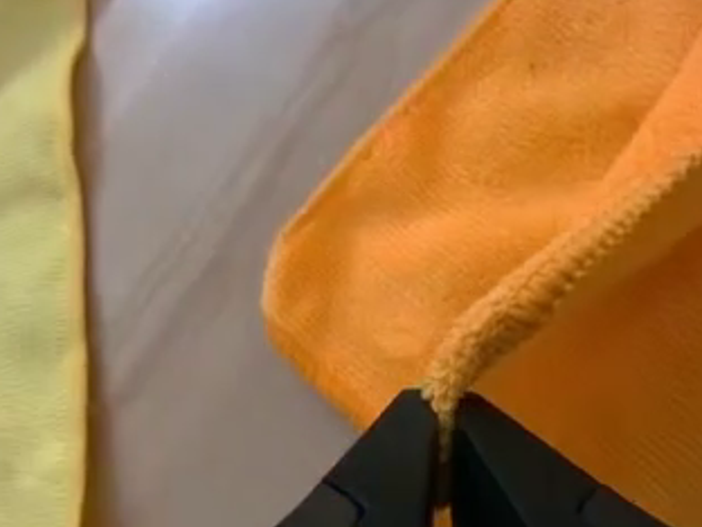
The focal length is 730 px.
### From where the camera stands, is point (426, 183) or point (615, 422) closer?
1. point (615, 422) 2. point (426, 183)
1.

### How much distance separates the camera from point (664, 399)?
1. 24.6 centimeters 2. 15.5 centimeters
2.

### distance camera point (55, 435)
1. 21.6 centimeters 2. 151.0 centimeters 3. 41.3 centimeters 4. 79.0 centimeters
1.

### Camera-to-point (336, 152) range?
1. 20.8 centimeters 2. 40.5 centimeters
1.

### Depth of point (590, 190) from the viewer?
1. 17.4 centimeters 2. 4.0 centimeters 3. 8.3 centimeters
1.

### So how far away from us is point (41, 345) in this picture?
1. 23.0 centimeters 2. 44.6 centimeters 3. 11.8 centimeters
1.

